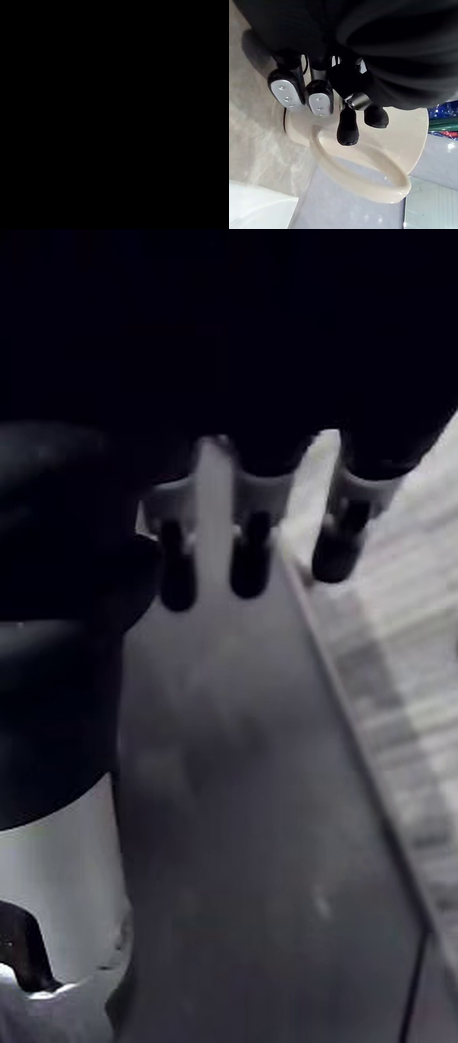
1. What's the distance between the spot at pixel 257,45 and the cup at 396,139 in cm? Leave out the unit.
11.8
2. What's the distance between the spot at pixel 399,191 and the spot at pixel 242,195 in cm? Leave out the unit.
11.7
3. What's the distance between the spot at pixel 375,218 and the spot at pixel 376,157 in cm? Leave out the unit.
36.5
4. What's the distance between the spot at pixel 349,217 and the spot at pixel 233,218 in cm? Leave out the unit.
35.5
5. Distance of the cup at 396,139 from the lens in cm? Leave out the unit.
12.6
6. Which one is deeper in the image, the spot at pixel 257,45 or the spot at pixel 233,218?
spot at pixel 233,218
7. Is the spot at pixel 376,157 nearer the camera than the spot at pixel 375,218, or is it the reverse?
spot at pixel 376,157
